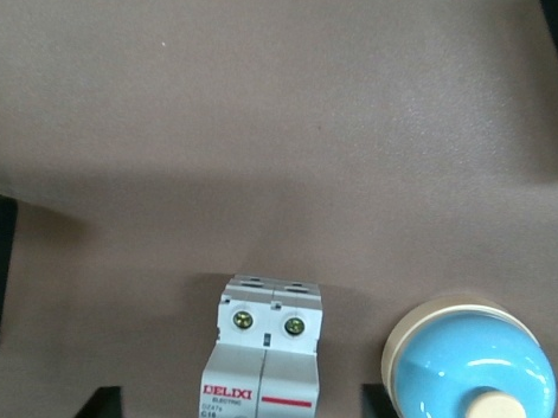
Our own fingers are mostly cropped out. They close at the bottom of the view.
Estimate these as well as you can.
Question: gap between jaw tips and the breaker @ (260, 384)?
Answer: 29 millimetres

